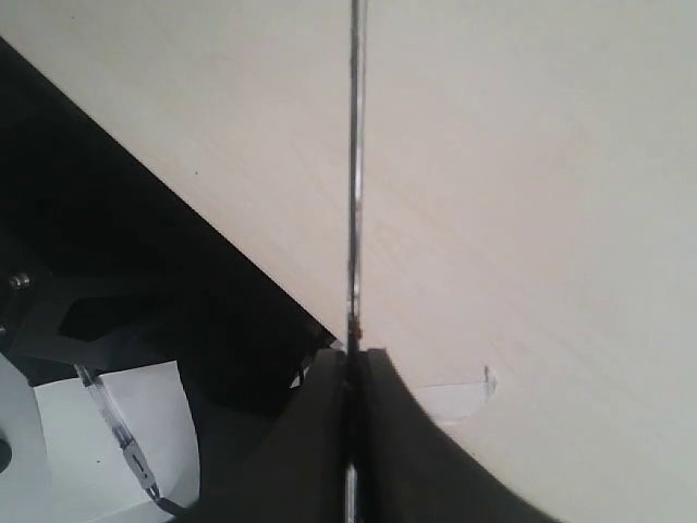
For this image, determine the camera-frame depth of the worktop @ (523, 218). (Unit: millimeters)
222
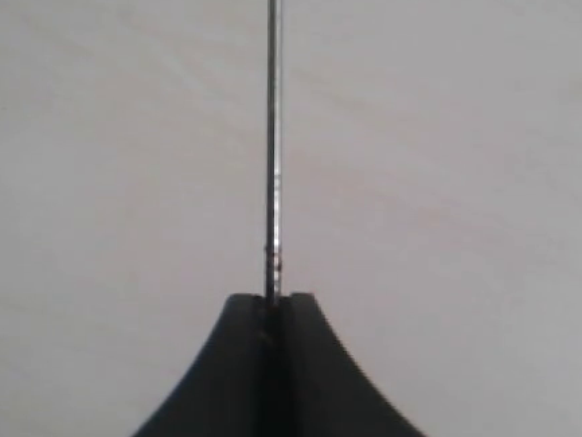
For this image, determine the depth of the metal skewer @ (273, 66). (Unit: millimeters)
269
